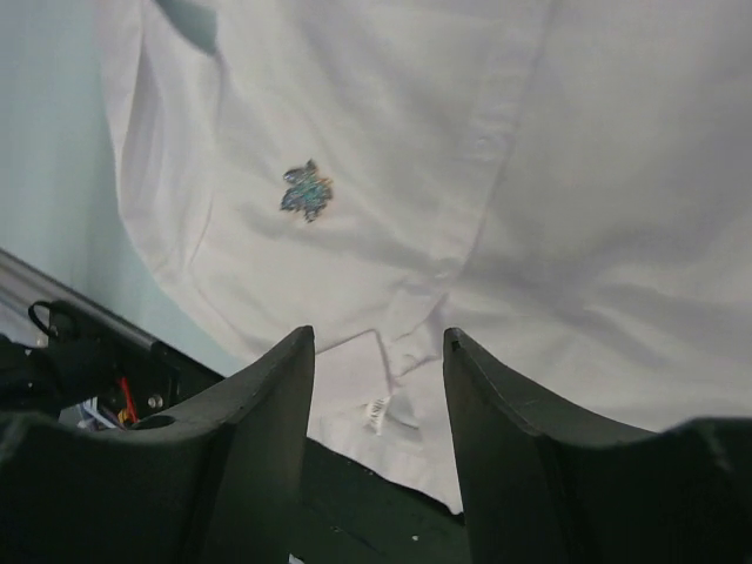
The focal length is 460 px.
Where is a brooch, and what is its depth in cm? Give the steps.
Pixel: (309, 193)
Edge pixels: (286, 211), (320, 176)
Size in the image = √((320 − 286)² + (211 − 176)²) = 49 px
Actual size ≈ 3.7 cm
Distance = focal length × actual size / size in the image = 460 × 3.7 / 49 = 34.7 cm
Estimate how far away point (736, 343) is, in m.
0.228
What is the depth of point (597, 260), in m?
0.252
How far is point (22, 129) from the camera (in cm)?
48.9
